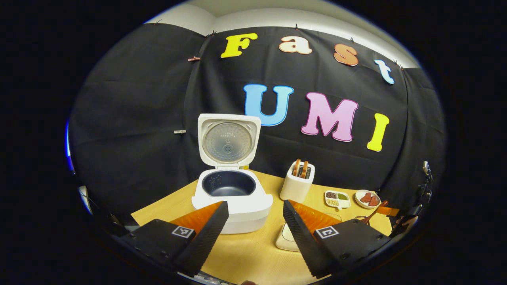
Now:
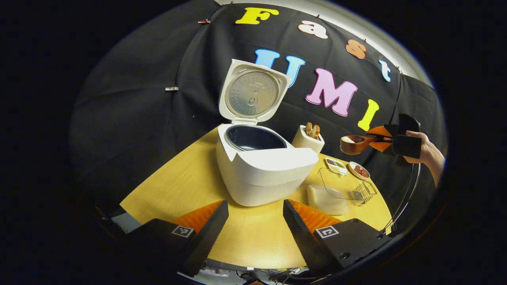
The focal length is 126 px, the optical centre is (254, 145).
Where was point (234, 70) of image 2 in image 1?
[203, 125]
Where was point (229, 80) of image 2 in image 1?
[201, 134]
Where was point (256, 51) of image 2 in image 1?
[245, 88]
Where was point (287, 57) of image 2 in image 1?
[274, 89]
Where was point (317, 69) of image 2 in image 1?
[308, 95]
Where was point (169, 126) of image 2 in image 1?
[182, 163]
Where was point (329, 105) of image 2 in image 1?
[328, 133]
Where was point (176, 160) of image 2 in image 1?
[176, 195]
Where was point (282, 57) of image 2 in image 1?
[269, 90]
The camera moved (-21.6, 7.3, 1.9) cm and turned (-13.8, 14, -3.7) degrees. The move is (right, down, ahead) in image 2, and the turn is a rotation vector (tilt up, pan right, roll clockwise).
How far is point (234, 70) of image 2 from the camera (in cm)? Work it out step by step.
Same point in image 1: (203, 125)
Lens distortion: too large to triangulate
Depth by eye ≈ 32.9 cm
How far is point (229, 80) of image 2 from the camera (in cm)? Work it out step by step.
Same point in image 1: (201, 134)
Lens distortion: too large to triangulate
Depth by eye ≈ 34.9 cm
